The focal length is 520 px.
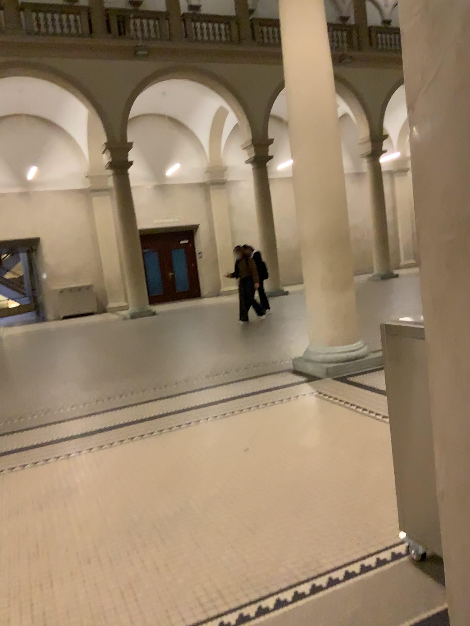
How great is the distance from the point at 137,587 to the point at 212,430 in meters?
1.97

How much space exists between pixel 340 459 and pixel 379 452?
26 cm

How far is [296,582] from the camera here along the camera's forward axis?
2115 mm

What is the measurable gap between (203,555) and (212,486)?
0.73 metres

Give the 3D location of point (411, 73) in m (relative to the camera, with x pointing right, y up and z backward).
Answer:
(0.44, 0.58, -1.29)

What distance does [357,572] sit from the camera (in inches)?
84.0

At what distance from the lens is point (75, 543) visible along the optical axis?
104 inches

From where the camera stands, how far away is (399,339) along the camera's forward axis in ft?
6.00

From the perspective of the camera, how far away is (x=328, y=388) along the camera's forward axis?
4.93 meters

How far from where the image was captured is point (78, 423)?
467cm

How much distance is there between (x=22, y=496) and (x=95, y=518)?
0.71 m

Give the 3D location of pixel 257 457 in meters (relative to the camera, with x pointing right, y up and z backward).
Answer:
(0.16, -1.02, -3.51)

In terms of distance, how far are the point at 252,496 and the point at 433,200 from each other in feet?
7.13

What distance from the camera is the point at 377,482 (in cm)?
294

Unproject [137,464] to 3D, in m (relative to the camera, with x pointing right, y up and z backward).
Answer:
(-0.67, -1.10, -3.62)

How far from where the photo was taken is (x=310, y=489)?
9.69 feet

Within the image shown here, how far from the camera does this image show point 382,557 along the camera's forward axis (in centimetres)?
220

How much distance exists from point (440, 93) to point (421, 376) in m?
0.74
